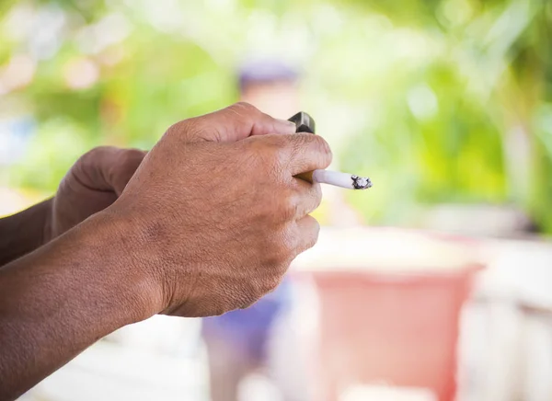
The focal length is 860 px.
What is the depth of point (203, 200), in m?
0.453
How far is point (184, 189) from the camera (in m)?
0.451
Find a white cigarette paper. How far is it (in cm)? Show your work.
Location: (341, 179)
Endpoints: (313, 175), (371, 184)
Span in pixels = √((371 − 313)² + (184 − 175)²) = 59 px
True span ≈ 3.3 cm
Depth = focal length × true span / span in pixels = 860 × 3.3 / 59 = 48.1 cm
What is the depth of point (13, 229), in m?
0.613
